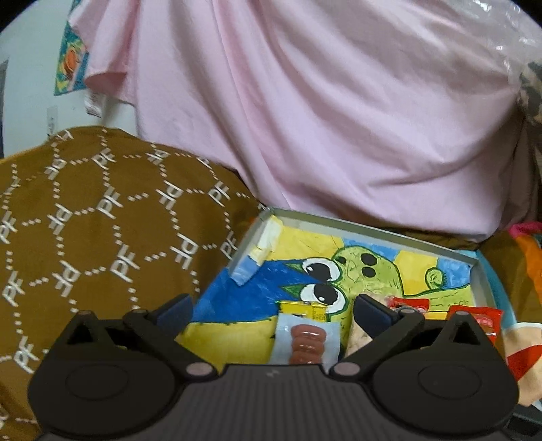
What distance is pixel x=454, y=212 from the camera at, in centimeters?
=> 35.8cm
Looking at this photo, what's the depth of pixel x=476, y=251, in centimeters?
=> 36.2cm
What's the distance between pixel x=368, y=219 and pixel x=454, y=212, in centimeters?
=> 17.1cm
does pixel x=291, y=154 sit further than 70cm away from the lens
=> no
